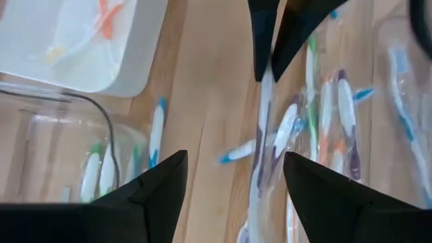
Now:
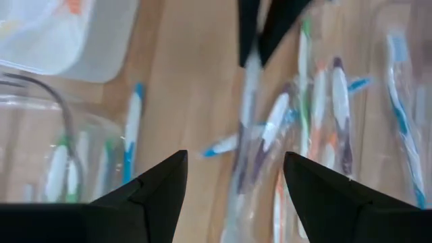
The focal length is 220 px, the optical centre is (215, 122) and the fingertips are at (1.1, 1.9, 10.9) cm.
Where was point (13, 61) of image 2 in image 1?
[61, 81]
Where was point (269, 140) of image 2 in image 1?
[280, 146]
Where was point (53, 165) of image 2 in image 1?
[87, 170]
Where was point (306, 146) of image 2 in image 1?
[315, 152]
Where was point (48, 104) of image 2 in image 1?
[85, 117]
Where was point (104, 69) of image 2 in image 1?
[133, 85]
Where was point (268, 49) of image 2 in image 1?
[279, 65]
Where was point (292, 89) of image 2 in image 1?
[300, 100]
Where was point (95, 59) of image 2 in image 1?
[128, 77]
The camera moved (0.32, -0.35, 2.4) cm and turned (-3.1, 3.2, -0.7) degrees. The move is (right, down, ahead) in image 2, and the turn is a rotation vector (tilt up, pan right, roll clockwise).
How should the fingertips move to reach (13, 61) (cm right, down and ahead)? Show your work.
In image 1: (61, 81)
Lens distortion: small
With the camera's turn undone = (61, 81) rotated by (3.1, -3.2, 0.7) degrees = (40, 64)
Disparity in x = 40 - 13 = 27 px
Pixels from centre = 40 - 215 = -175 px
Depth = (focal length * move right - pixels from centre * move ahead) / disparity = (220 * 0.32 - (-175) * 2.4) / 27 = (70.4 - (-420)) / 27 = 490.4 / 27 = 18.2 cm
Right of the camera: about -16.9 cm
Down from the camera: about -5.1 cm
Offset = (right, down, depth) - fingertips = (-16.9, -5.1, 18.2) - (1.1, 1.9, 10.9) = (-18.0, -7.0, 7.3) cm
Between the fingers? no
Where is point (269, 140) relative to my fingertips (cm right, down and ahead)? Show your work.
In image 1: (280, 146)
Lens distortion: small
With the camera's turn undone = (280, 146) rotated by (3.1, -3.2, 0.7) degrees = (266, 134)
Disparity in y = 134 - 140 = -6 px, too small to triangulate
Estimated depth: about 22.1 cm
Right of the camera = (x - centre x) * depth / focal length = (269 - 215) * 22.1 / 220 = 5.4 cm
Down from the camera = (y - centre y) * depth / focal length = (140 - 122) * 22.1 / 220 = 1.8 cm
Offset = (right, down, depth) - fingertips = (5.4, 1.8, 22.1) - (1.1, 1.9, 10.9) = (4.3, -0.1, 11.2) cm
Between the fingers? no
